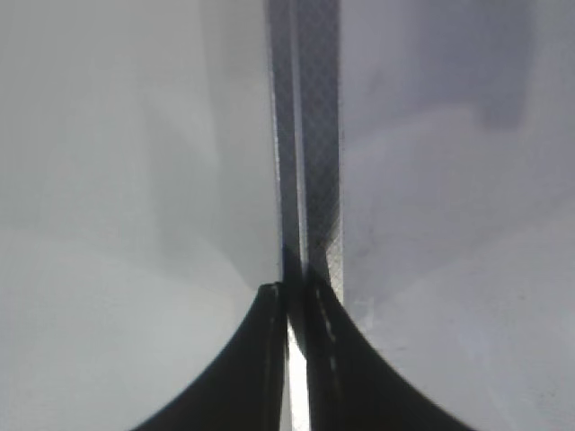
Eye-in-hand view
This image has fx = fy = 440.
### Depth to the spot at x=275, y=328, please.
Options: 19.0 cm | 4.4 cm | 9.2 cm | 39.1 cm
9.2 cm

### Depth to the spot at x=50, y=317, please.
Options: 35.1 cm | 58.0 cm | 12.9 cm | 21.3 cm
12.9 cm

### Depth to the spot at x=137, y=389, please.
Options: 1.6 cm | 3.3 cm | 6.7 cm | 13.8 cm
13.8 cm

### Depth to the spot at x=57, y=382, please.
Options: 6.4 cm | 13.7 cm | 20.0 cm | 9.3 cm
13.7 cm

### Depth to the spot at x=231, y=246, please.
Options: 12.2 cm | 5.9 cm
12.2 cm

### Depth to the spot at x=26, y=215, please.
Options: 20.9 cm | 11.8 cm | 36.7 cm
11.8 cm

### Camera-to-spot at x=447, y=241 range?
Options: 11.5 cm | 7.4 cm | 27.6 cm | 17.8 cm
11.5 cm

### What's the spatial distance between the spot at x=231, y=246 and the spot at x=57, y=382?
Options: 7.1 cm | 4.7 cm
7.1 cm

